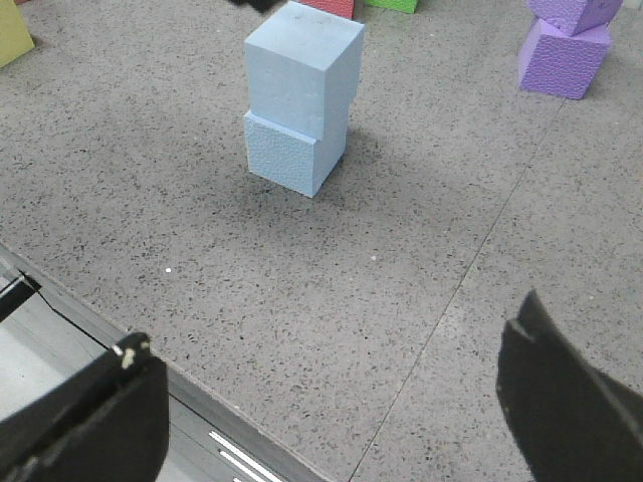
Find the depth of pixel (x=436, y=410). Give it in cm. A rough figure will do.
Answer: Approximately 30 centimetres.
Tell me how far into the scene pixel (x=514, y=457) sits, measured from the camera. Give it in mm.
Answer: Approximately 285 millimetres.
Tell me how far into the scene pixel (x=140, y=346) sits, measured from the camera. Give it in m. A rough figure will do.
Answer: Approximately 0.10 metres.
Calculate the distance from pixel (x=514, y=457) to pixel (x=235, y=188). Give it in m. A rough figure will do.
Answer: Approximately 0.27 metres.
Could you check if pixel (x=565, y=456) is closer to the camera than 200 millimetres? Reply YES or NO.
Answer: YES.
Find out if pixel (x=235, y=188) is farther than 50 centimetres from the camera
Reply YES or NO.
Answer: NO.
